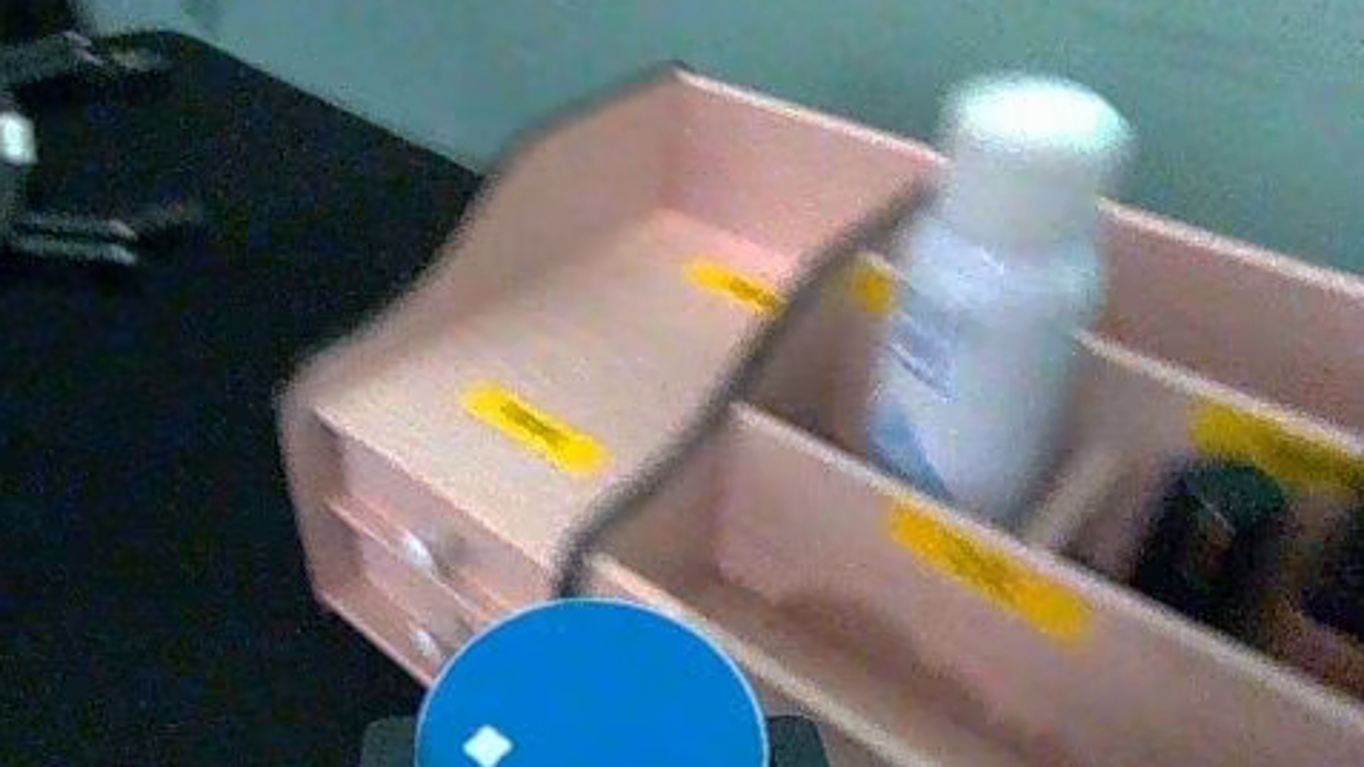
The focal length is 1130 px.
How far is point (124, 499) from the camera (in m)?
0.432
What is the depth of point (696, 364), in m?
0.351
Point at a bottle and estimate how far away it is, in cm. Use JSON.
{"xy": [999, 261], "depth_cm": 24.2}
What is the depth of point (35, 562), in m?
0.406
